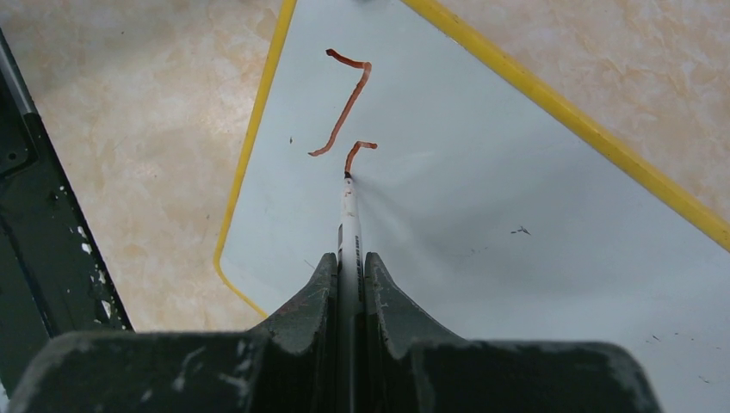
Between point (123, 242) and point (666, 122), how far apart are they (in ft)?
1.79

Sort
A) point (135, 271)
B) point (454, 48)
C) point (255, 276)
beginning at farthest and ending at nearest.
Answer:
point (135, 271) > point (255, 276) > point (454, 48)

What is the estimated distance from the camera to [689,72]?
14.58 inches

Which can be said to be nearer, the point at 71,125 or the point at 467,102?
the point at 467,102

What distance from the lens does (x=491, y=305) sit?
201 mm

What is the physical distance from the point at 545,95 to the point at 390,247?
11.3 cm

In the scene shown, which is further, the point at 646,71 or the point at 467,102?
the point at 646,71

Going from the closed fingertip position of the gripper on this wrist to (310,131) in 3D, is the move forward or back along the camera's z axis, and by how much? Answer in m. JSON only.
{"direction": "forward", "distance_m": 0.037}

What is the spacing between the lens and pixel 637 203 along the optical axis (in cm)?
13.6

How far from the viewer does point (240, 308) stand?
1.148 ft

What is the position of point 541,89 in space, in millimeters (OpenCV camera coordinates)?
(60, -41, 125)

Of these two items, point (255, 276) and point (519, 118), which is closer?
point (519, 118)

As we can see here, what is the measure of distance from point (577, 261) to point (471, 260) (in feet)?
0.15

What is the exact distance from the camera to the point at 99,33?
371 millimetres

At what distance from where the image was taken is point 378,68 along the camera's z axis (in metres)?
0.15

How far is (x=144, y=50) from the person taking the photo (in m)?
0.37

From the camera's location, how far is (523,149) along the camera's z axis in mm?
143

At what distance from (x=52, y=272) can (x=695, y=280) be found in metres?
0.47

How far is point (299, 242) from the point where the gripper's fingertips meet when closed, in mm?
104

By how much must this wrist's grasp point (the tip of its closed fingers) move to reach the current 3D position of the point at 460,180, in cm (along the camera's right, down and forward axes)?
(4.6, -3.3, 1.5)

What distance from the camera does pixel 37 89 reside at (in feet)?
1.20

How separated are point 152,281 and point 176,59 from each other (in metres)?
0.22

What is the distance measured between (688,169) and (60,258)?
2.017 feet

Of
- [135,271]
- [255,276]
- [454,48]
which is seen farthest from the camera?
[135,271]

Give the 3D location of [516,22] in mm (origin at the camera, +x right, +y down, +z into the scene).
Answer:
(152, -189, 373)

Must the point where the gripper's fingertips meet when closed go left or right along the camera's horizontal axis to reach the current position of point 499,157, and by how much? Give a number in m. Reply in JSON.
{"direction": "right", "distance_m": 0.058}

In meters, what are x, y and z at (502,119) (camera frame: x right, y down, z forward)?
(0.051, -0.034, 0.139)
